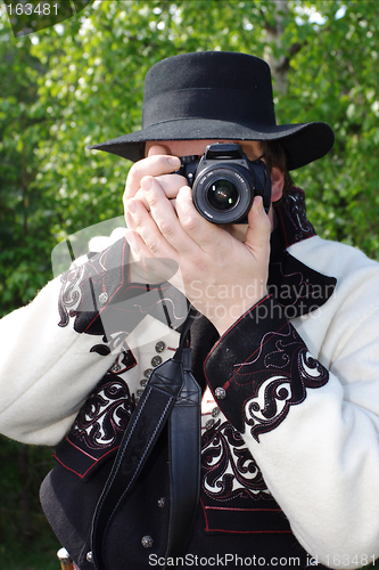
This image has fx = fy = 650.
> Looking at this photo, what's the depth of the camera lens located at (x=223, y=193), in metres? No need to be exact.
The camera is 0.76 m from the camera lens located at (x=223, y=193).
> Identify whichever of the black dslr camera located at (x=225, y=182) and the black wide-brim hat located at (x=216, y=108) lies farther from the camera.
the black wide-brim hat
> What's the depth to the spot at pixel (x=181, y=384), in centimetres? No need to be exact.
Close to 80 cm.
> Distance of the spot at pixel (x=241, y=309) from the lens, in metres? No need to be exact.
0.75 m or so.
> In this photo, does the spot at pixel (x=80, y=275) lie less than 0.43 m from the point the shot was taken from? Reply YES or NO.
NO
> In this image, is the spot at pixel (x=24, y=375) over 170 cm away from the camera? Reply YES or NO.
NO
